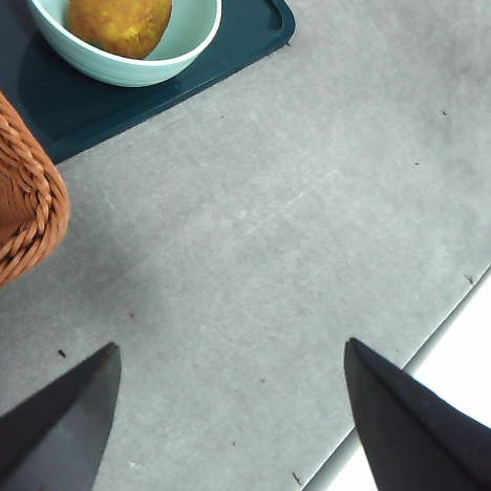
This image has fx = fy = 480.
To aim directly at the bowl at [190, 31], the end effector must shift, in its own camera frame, up.
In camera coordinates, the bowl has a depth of 12.6 inches.
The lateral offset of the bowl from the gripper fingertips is 1.2 inches to the left.
